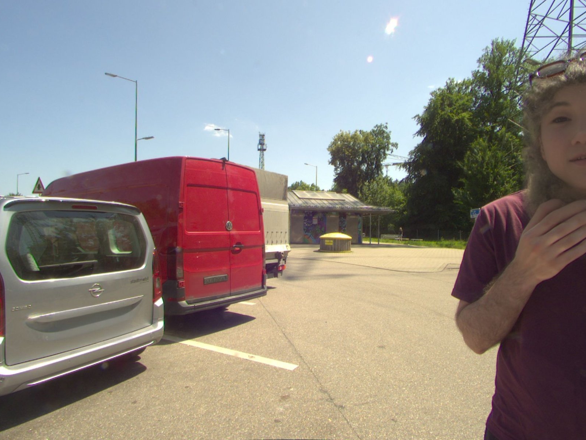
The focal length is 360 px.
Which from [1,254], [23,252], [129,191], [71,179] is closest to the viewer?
[1,254]

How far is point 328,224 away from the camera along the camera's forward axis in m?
30.0

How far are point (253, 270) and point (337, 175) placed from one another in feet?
201

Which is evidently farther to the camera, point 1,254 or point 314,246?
point 314,246

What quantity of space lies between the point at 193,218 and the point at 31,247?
6.89 feet

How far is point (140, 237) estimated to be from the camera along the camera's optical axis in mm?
3838

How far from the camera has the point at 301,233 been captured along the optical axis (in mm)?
29507

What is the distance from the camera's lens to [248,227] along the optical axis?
5.91 metres

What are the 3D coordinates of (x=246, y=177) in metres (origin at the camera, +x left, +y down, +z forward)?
(0.77, -0.68, 5.96)

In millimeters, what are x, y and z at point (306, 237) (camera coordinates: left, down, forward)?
(-1063, 1379, 29442)

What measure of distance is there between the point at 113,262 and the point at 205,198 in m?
1.82

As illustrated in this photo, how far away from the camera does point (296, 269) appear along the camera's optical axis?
45.2 feet

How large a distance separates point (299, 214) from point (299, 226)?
892mm

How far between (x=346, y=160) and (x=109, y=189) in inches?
2307

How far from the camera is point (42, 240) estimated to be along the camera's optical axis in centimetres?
325

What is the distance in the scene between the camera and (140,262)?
152 inches

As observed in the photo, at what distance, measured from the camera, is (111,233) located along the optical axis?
4288 mm

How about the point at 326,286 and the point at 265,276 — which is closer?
the point at 265,276

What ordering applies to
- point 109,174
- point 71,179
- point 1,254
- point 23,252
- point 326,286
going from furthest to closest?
point 326,286, point 71,179, point 109,174, point 23,252, point 1,254

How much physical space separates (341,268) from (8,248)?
11958 mm

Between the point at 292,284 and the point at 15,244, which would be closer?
the point at 15,244

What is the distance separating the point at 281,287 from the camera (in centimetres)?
944

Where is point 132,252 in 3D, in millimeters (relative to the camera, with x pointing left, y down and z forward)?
(1779, 349, 3952)
